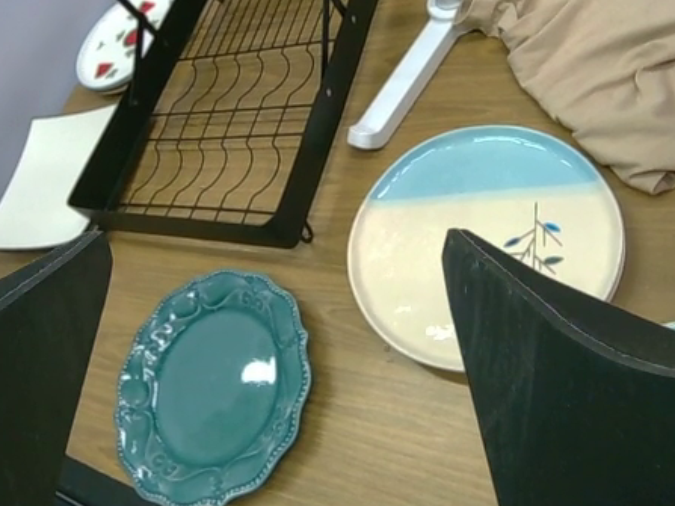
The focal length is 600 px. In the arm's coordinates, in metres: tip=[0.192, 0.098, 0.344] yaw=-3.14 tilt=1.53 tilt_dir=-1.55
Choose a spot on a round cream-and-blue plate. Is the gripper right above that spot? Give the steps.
Round cream-and-blue plate: at (512, 185)
Going straight down, the gripper lands at: (532, 467)
Gap right in the image ~ 0.036 m, ignoring height (the point only appears left of the landing spot because of the viewpoint)
Gap up in the image ~ 0.199 m
Image right, in the arm's axes = (cos(yaw), sin(yaw)) = (cos(-3.14), sin(-3.14)) = (-1.000, -0.002)
Image up, in the arm's axes = (-sin(yaw), cos(yaw)) = (0.002, -1.000)
Move = gap right * image right + gap up * image up = 0.036 * (-1.000, -0.002) + 0.199 * (0.002, -1.000) = (-0.036, -0.199) m
Goal = tip + move = (0.192, 0.098) + (-0.036, -0.199) = (0.156, -0.101) m
Distance to move = sqrt((-0.036)**2 + (-0.199)**2) = 0.202 m
Lined up (within 0.02 m)? 0.202 >= 0.02, so no
